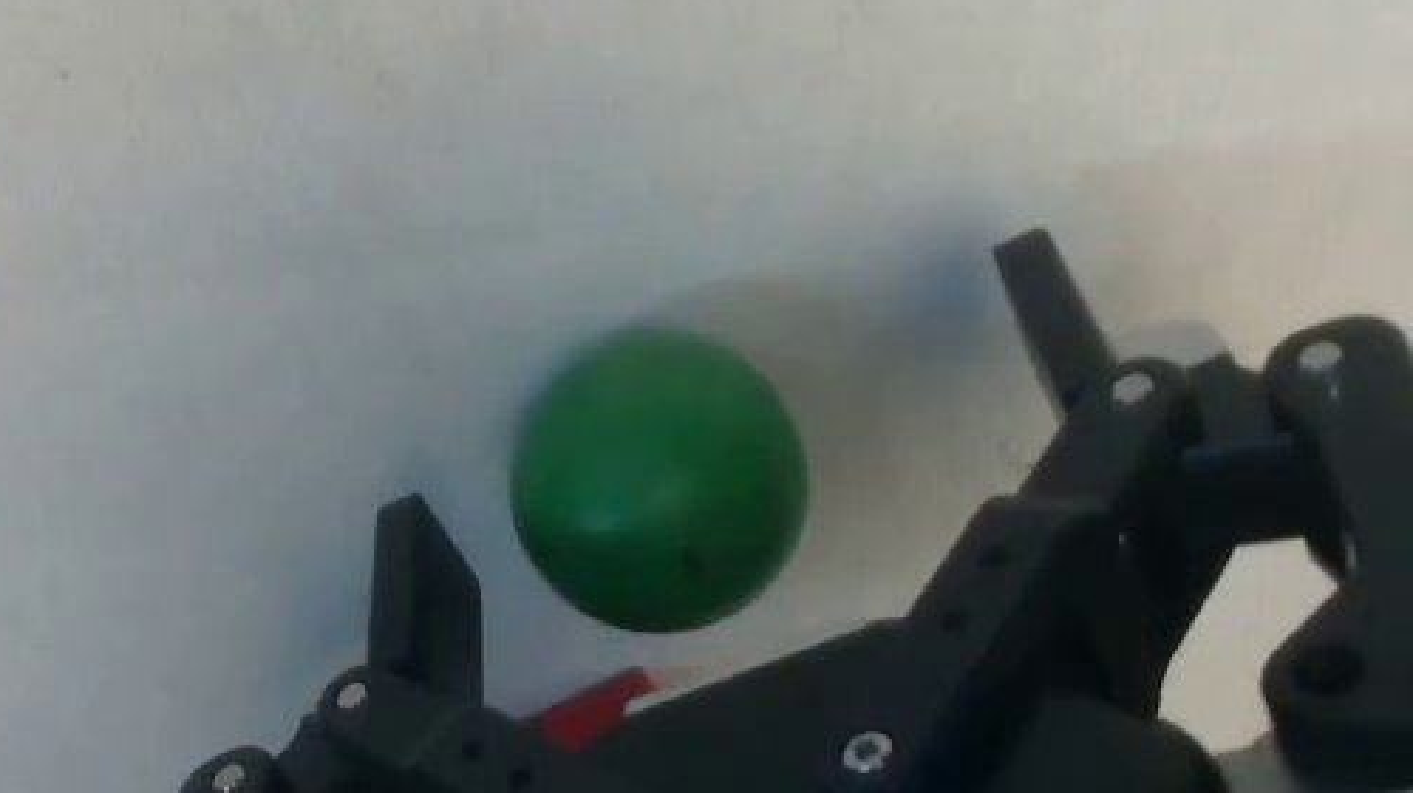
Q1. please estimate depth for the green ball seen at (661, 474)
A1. Roughly 9.1 inches.

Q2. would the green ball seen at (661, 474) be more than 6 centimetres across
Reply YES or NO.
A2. NO

